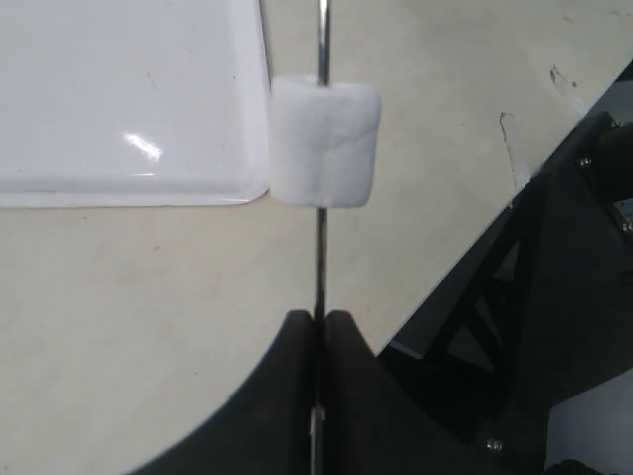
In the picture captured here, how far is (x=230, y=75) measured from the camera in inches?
12.47

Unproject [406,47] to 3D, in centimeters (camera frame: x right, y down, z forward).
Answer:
(7.6, -13.8, 40.2)

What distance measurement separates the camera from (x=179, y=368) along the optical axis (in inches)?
10.15

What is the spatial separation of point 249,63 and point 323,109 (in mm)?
254

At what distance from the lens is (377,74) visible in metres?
0.38

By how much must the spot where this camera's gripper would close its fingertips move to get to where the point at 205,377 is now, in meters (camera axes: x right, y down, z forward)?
(-0.060, 0.055, 0.143)

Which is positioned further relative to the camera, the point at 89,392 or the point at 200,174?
the point at 200,174

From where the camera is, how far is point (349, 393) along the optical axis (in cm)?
8.0

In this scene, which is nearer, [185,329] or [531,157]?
[185,329]

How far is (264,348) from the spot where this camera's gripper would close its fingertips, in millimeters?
170

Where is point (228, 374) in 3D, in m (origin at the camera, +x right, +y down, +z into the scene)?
(-0.047, 0.087, 0.268)

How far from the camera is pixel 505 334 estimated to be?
470 millimetres

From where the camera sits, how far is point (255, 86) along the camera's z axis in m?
0.32

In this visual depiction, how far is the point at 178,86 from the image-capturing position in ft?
0.97

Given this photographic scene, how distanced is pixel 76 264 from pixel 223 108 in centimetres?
12.7

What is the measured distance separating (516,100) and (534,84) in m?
0.04

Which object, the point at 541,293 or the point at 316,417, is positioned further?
the point at 541,293

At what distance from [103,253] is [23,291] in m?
0.04

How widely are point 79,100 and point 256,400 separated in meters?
0.24

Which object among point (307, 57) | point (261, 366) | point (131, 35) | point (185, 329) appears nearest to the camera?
point (261, 366)

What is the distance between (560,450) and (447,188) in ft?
0.65

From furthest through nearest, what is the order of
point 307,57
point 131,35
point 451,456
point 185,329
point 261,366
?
point 307,57 → point 131,35 → point 185,329 → point 261,366 → point 451,456

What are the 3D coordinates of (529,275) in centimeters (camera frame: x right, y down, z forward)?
(19.3, 5.4, 44.0)

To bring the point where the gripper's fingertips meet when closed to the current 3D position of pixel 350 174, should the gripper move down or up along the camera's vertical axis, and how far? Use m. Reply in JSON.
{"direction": "up", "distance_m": 0.040}

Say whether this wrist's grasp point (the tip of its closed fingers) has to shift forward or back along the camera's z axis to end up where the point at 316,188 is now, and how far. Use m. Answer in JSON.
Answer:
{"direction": "back", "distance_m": 0.027}

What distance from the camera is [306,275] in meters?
0.30

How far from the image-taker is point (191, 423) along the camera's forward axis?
253mm
